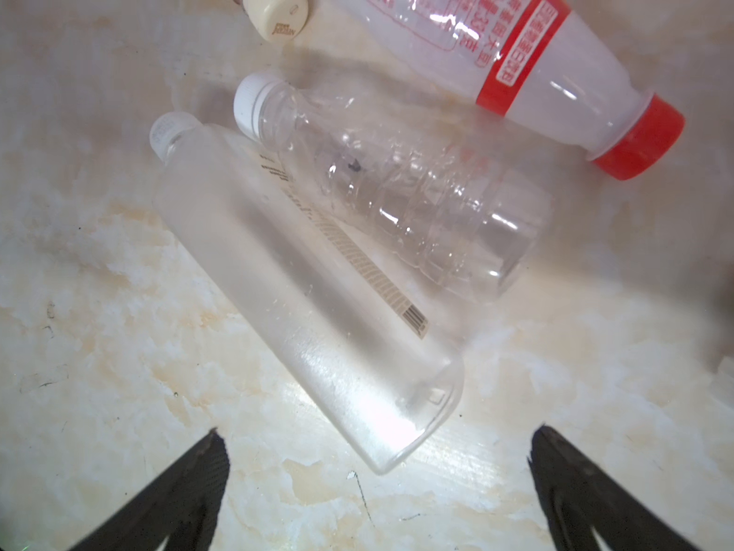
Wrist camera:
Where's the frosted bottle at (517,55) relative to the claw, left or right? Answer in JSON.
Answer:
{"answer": "right"}
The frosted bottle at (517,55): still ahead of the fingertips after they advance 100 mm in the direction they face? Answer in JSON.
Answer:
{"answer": false}
